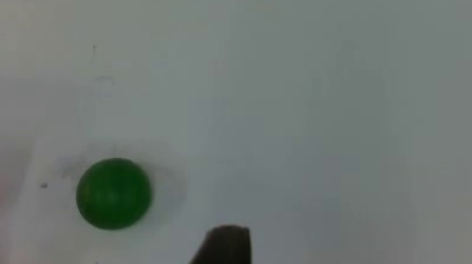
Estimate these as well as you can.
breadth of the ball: 1.8in
